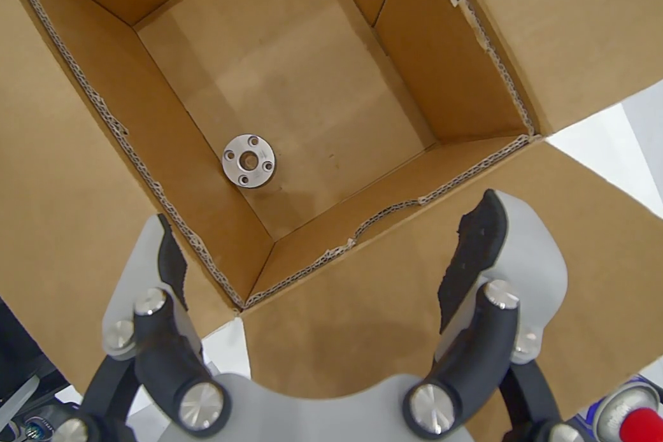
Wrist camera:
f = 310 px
Prompt: From the box seen at column 404, row 33, in which camera directions and by how much does the round metal flange seen at column 248, row 159 lie? Left/right, up/down, forward/back please. Measure in centimetres. Use signs: + is left and up and forward.
Response: 15.5, -10.7, 6.0

Prompt: Is the round metal flange seen at column 248, row 159 slimmer than 8 cm?
Response: Yep.

